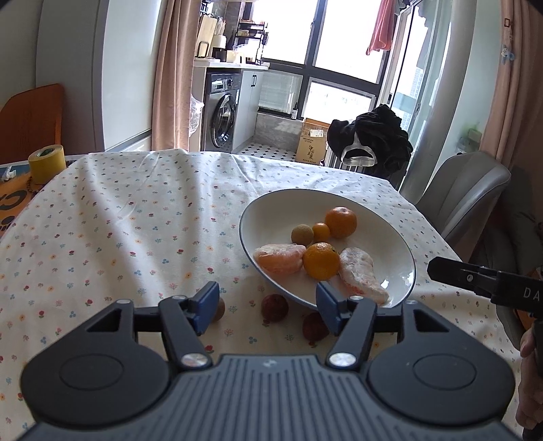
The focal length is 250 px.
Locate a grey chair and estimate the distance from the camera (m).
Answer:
(465, 190), 0.861 m

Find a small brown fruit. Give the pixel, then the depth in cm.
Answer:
(302, 234), 28.8 cm

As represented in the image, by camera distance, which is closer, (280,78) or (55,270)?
(55,270)

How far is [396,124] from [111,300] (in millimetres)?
1311

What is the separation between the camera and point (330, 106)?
8.271 ft

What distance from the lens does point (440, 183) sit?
3.364 ft

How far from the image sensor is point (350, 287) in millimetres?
231

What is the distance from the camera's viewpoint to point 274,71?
2401 mm

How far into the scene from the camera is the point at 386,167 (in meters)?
1.097

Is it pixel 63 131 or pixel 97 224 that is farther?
pixel 63 131

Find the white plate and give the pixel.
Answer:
[394,237]

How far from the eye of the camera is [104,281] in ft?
0.673

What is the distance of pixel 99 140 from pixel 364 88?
2505 millimetres

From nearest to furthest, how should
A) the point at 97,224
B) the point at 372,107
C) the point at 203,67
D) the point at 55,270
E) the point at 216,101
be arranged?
1. the point at 55,270
2. the point at 97,224
3. the point at 203,67
4. the point at 216,101
5. the point at 372,107

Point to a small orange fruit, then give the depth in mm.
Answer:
(321, 231), 297 mm

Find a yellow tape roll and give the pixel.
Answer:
(47, 164)

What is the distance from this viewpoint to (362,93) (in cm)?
230.0

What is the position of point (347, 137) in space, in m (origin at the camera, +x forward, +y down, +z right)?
(1.139, -0.435, 0.387)

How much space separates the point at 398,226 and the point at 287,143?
256.6cm

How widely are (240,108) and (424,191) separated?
1.674 m

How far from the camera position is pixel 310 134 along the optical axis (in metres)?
2.317

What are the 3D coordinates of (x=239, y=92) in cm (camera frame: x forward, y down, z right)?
(190.7, -112.4, -24.5)
